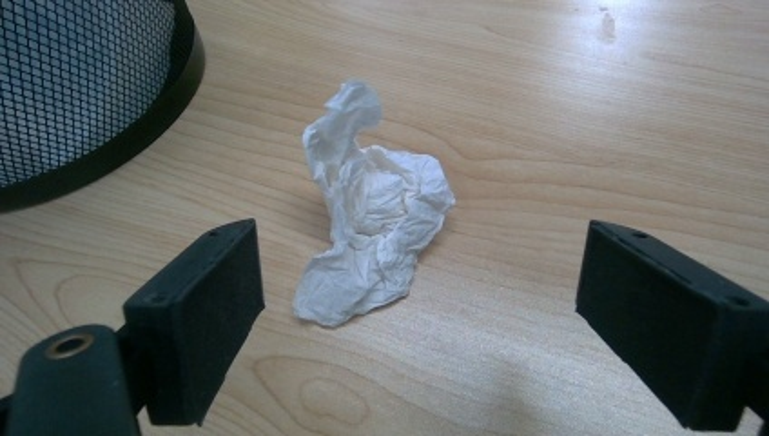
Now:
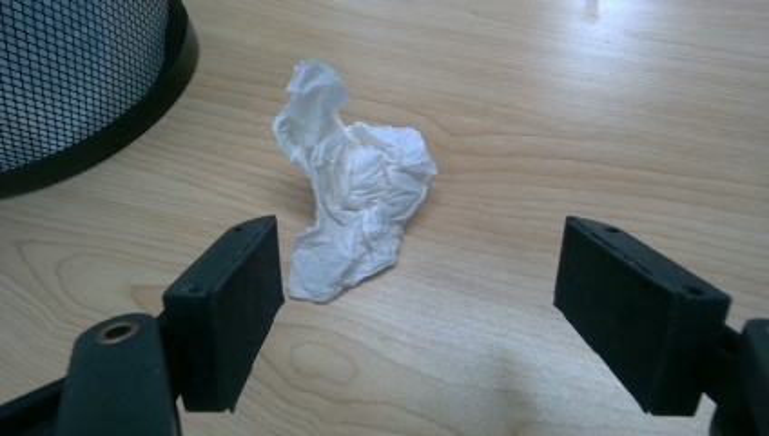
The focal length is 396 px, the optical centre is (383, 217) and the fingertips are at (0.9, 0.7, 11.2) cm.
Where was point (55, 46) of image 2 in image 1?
[58, 60]
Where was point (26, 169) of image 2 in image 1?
[25, 184]
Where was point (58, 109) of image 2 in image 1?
[60, 124]
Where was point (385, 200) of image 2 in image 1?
[402, 229]
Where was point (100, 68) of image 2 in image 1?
[105, 82]
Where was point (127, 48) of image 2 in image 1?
[133, 61]
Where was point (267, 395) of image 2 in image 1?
[273, 434]
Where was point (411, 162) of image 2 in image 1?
[430, 191]
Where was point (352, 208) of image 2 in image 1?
[366, 232]
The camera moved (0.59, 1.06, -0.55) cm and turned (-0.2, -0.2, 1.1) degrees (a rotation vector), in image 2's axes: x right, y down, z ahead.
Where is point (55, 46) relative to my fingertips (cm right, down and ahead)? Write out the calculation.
Match in image 1: (58, 60)
Lens distortion: small, but the parallax is too slight for a reliable depth
Depth by eye: about 17.3 cm
Right of the camera: about -14.5 cm
Down from the camera: about -7.6 cm
Offset = (right, down, depth) - fingertips = (-14.5, -7.6, 17.3) - (0.9, 0.7, 11.2) = (-15.4, -8.3, 6.1) cm
Between the fingers? no
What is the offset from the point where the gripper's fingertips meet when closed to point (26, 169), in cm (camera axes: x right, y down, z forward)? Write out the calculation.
Match in image 1: (25, 184)
Lens distortion: small
Without the rotation = (25, 184) rotated by (0.2, 0.2, -1.1) degrees = (27, 190)
Shift in y = 190 - 169 = 21 px
Pixels from centre = 190 - 217 = -27 px
Depth = (focal length * move down - pixels from centre * move ahead) / shift = (396 * 1.06 - (-27) * (-0.55)) / 21 = (419.76 - 14.85) / 21 = 404.91 / 21 = 19.3 cm
Right of the camera: about -17.6 cm
Down from the camera: about -2.3 cm
Offset = (right, down, depth) - fingertips = (-17.6, -2.3, 19.3) - (0.9, 0.7, 11.2) = (-18.5, -3.0, 8.1) cm
Between the fingers? no
